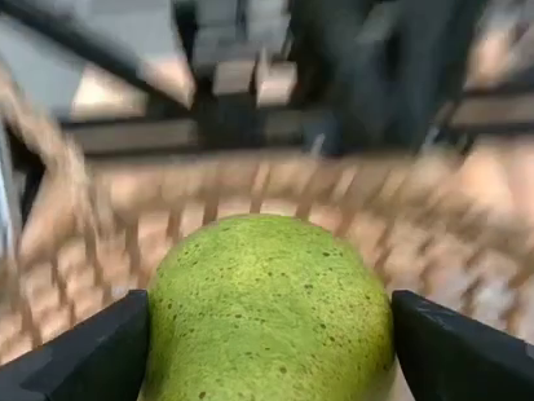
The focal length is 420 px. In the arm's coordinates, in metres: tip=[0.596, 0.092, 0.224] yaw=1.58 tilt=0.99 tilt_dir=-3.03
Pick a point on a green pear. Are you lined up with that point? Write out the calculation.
Green pear: pixel (265, 336)
Going straight down, the gripper lands at: (277, 306)
Offset right in the image ~ -0.002 m
Offset up in the image ~ -0.016 m
Image right, in the arm's axes = (cos(yaw), sin(yaw)) = (cos(1.58), sin(1.58)) = (-0.009, 1.000)
Image up, in the arm's axes = (-sin(yaw), cos(yaw)) = (-1.000, -0.009)
Move = offset right * image right + offset up * image up = -0.002 * (-0.009, 1.000) + (-0.016) * (-1.000, -0.009) = (0.016, -0.002) m
Target = tip + move = (0.596, 0.092) + (0.016, -0.002) = (0.612, 0.090) m
Distance to move = sqrt(0.016**2 + (-0.002)**2) = 0.016 m
Lined up (within 0.02 m)? 0.016 < 0.02, so yes
